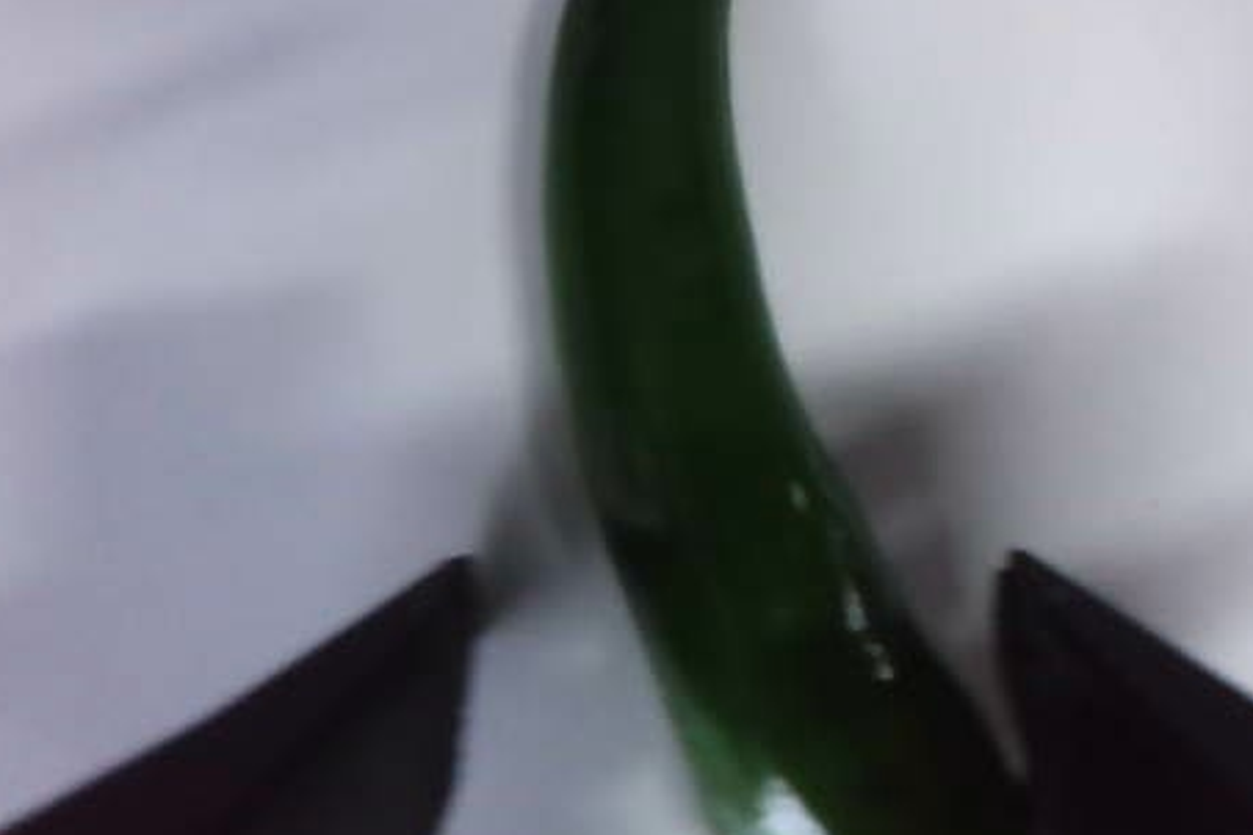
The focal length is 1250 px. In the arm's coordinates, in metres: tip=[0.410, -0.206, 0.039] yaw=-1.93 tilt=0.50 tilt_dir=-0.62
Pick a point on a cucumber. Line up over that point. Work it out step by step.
Cucumber: pixel (731, 512)
Spot straight below the gripper: (736, 598)
Offset right in the picture ~ -0.003 m
Offset up in the picture ~ 0.010 m
Picture right, in the arm's axes = (cos(yaw), sin(yaw)) = (cos(-1.93), sin(-1.93)) = (-0.352, -0.936)
Picture up, in the arm's axes = (-sin(yaw), cos(yaw)) = (0.936, -0.352)
Move = offset right * picture right + offset up * picture up = -0.003 * (-0.352, -0.936) + 0.010 * (0.936, -0.352) = (0.010, -0.001) m
Target = tip + move = (0.410, -0.206) + (0.010, -0.001) = (0.420, -0.207) m
Length of the move = sqrt(0.010**2 + (-0.001)**2) = 0.010 m
Lined up to begin with (within 0.02 m)? 0.010 < 0.02, so yes
